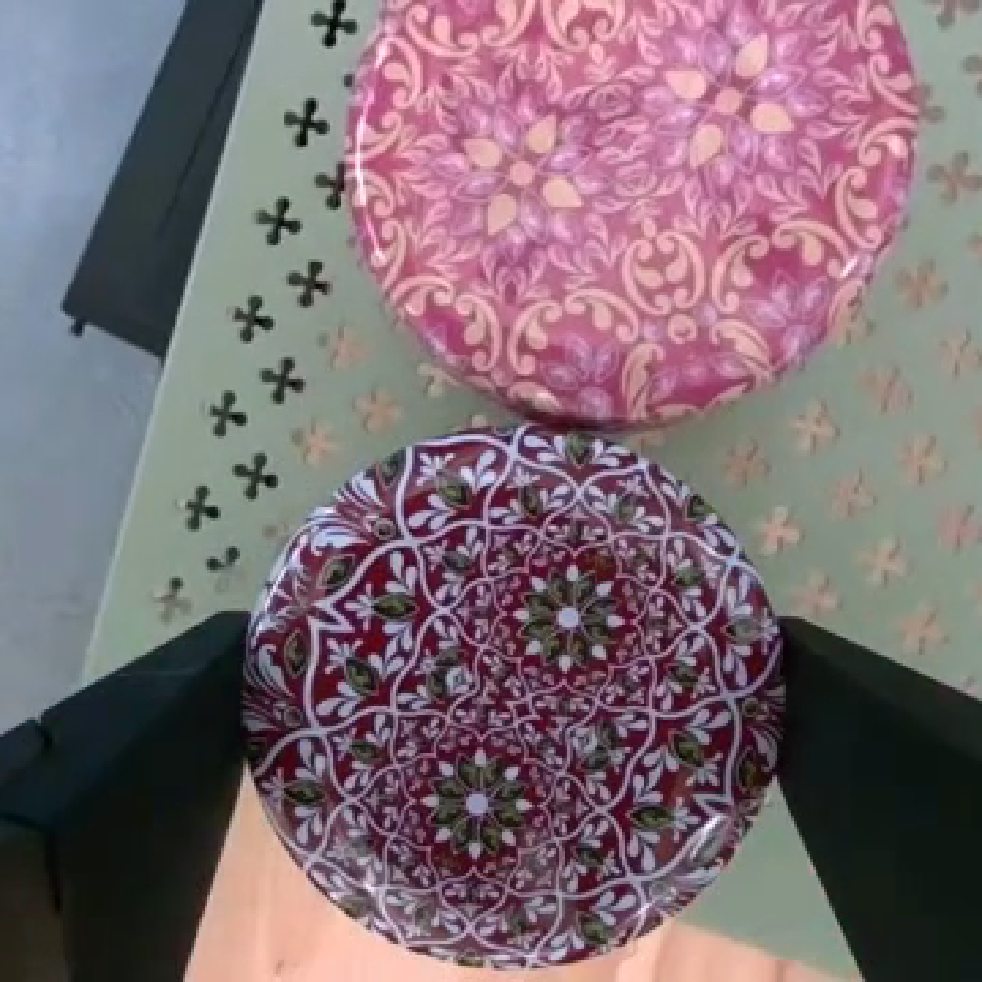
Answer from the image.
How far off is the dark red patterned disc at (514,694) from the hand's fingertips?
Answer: Approximately 0.019 metres.
